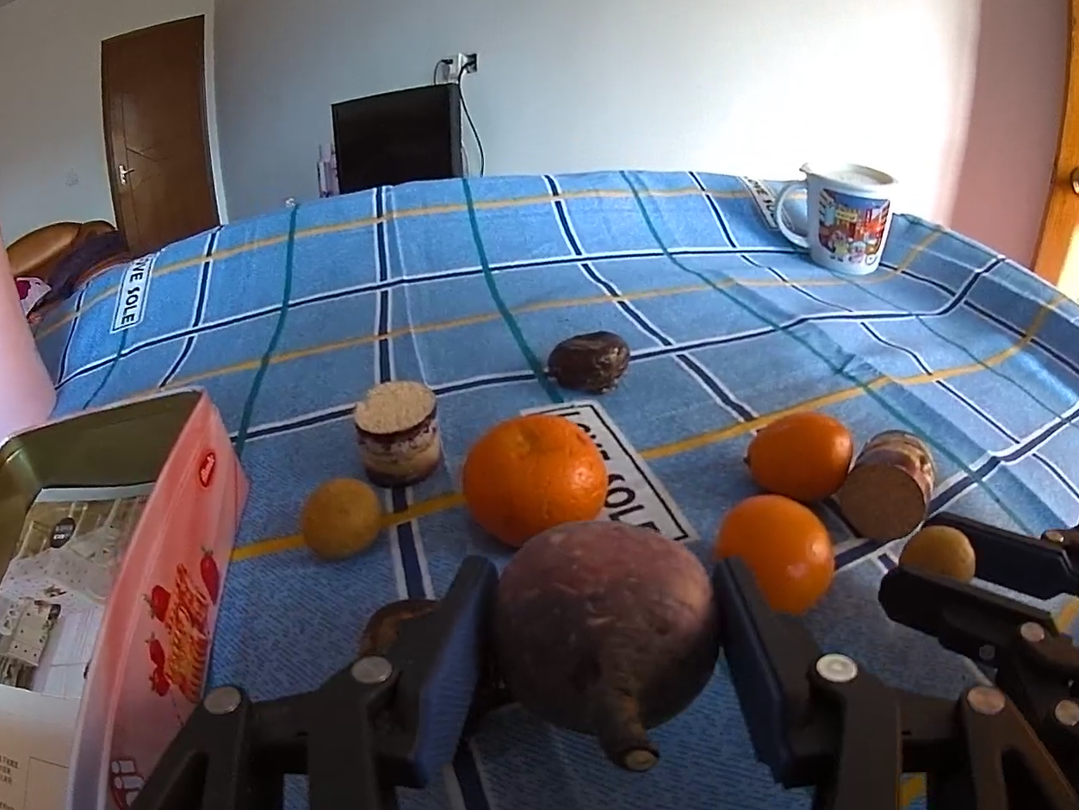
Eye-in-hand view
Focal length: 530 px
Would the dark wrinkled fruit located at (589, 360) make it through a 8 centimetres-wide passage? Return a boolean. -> True
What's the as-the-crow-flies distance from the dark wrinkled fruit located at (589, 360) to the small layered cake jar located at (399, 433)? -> About 9.6 centimetres
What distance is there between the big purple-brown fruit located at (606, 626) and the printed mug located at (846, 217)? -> About 46.0 centimetres
